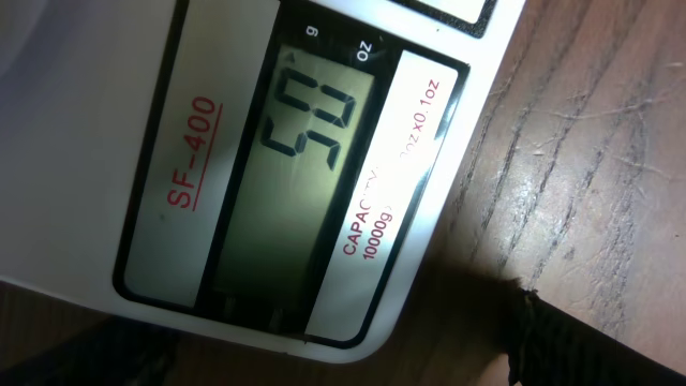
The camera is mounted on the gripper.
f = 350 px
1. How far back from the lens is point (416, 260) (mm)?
81 millimeters.
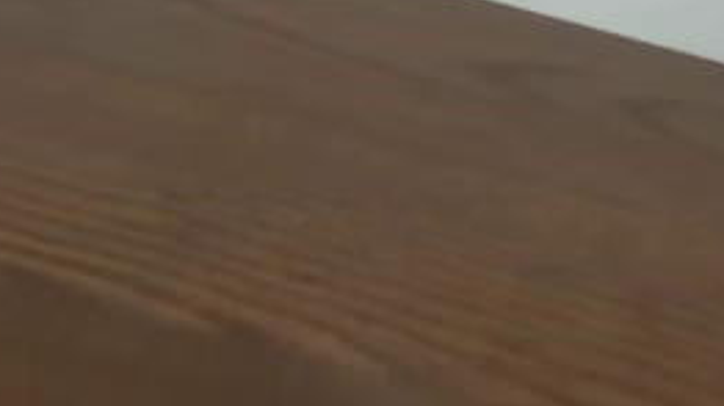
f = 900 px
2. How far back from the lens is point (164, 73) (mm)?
461 millimeters.
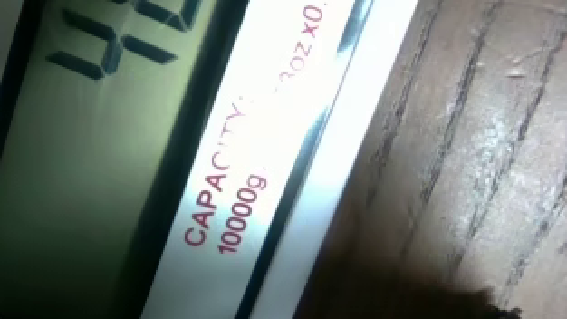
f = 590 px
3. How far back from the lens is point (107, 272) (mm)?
75 millimeters.
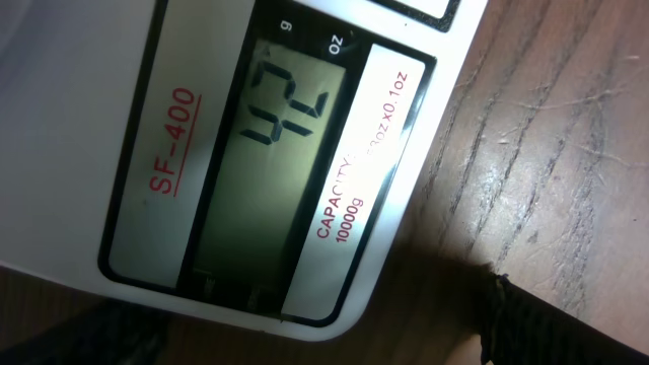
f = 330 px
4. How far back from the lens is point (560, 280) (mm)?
95 millimeters.
